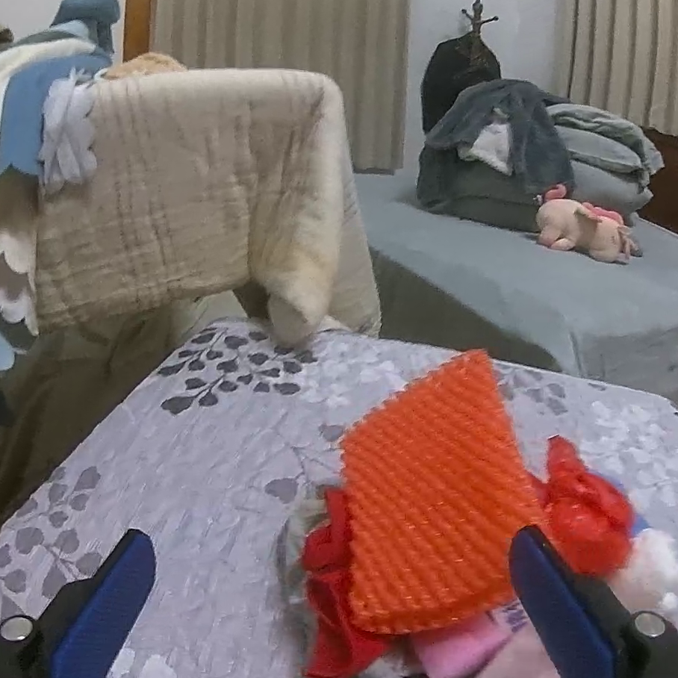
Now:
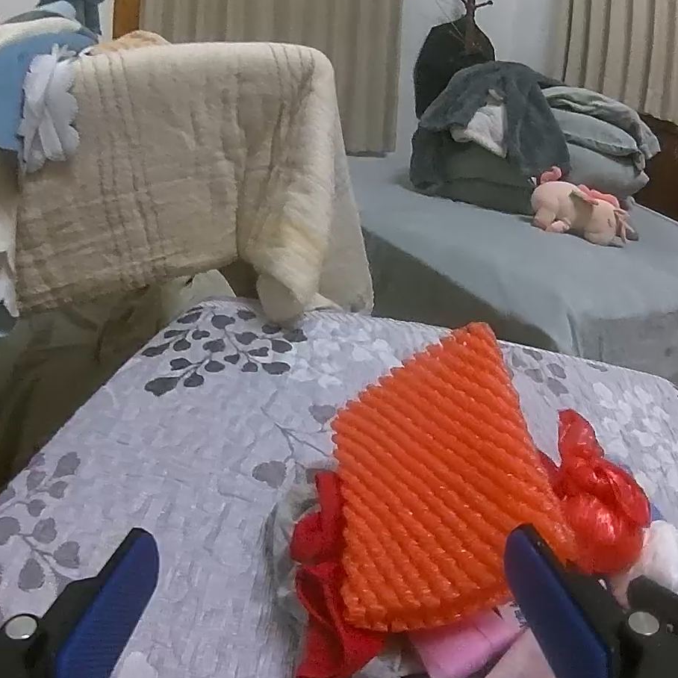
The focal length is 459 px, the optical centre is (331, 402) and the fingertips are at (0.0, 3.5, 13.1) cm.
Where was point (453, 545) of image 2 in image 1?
[450, 555]
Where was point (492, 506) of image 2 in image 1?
[484, 520]
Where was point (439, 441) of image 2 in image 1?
[438, 460]
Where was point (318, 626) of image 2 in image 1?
[327, 629]
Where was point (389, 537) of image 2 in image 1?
[392, 547]
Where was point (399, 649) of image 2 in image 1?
[401, 650]
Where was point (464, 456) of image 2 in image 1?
[460, 474]
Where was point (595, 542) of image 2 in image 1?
[581, 554]
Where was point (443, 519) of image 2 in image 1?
[441, 531]
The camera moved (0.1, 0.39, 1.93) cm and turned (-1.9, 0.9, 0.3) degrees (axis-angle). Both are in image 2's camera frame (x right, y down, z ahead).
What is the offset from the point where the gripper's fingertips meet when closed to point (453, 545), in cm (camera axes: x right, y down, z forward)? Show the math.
In image 1: (450, 555)
Lens distortion: small
Without the rotation = (450, 555) rotated by (1.9, -0.9, -0.3) degrees = (442, 537)
Disparity in x = 442 − 453 = -11 px
Pixels from centre = 442 − 331 = 111 px
Depth = (focal length × move right − pixels from centre × move ahead) ÷ disparity = (459 × 0.1 − 111 × 1.93) ÷ (-11) = (45.9 − 214.23) ÷ (-11) = -168.33 ÷ (-11) = 15.3 cm
Right of the camera ≈ 4.3 cm
Down from the camera ≈ 5.1 cm
Offset = (right, down, depth) − fingertips = (4.3, 5.1, 15.3) − (0.0, 3.5, 13.1) = (4.3, 1.6, 2.2) cm
Is that point where the fingertips would close? no
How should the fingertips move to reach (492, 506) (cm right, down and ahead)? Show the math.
In image 1: (484, 520)
Lens distortion: too large to triangulate
Estimated depth ≈ 16.2 cm
Right of the camera ≈ 6.1 cm
Down from the camera ≈ 3.9 cm
Offset = (right, down, depth) − fingertips = (6.1, 3.9, 16.2) − (0.0, 3.5, 13.1) = (6.1, 0.4, 3.1) cm
Is that point where the fingertips would close? no
